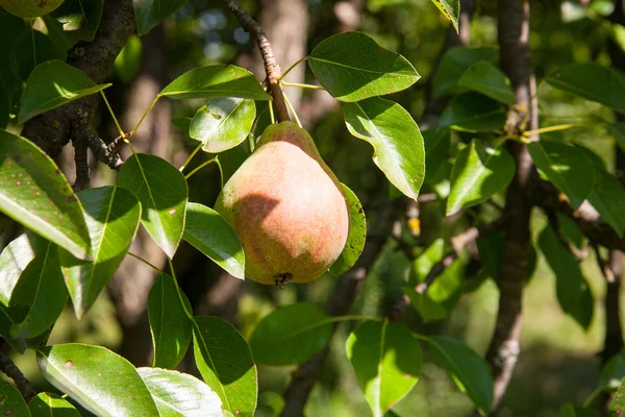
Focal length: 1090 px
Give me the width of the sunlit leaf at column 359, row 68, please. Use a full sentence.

Side to side, the width of the sunlit leaf at column 359, row 68 is about 3.8 centimetres.

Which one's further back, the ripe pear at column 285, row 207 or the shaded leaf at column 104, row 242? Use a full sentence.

Checking the ripe pear at column 285, row 207 against the shaded leaf at column 104, row 242, the farther from the camera turns out to be the ripe pear.

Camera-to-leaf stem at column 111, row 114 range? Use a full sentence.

In camera coordinates, the leaf stem at column 111, row 114 has a depth of 59.2 centimetres.

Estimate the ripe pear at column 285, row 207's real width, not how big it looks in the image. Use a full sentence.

A grasp on the ripe pear at column 285, row 207 requires a jaw opening of about 7.0 centimetres.

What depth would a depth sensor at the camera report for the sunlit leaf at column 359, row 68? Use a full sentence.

The estimated depth of the sunlit leaf at column 359, row 68 from the camera is 62.9 centimetres.

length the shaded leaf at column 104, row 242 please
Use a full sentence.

The longest measurement of the shaded leaf at column 104, row 242 is around 6.6 centimetres.

